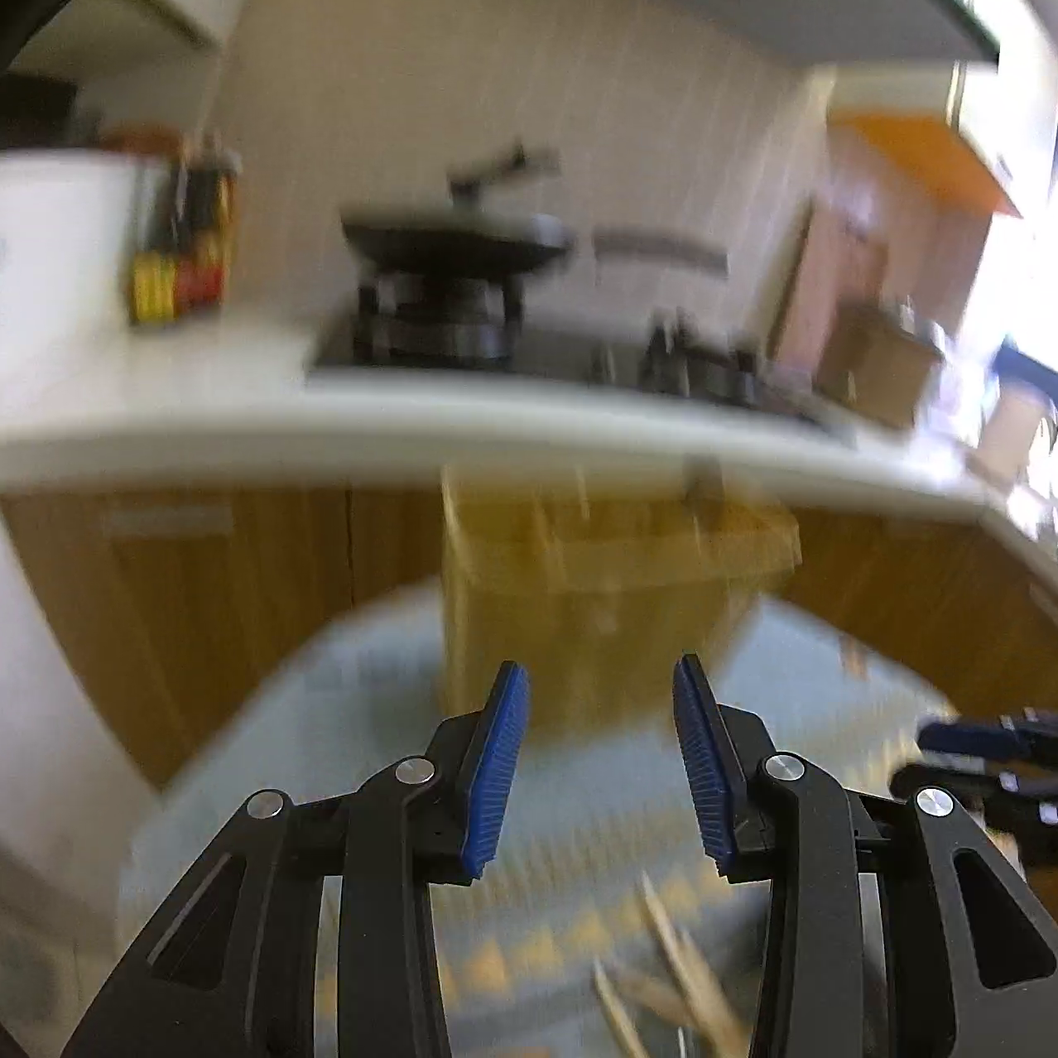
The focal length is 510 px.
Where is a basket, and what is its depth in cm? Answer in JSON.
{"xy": [603, 597], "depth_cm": 22.8}
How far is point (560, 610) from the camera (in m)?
0.224
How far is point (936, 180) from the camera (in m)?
0.845
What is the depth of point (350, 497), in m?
0.378
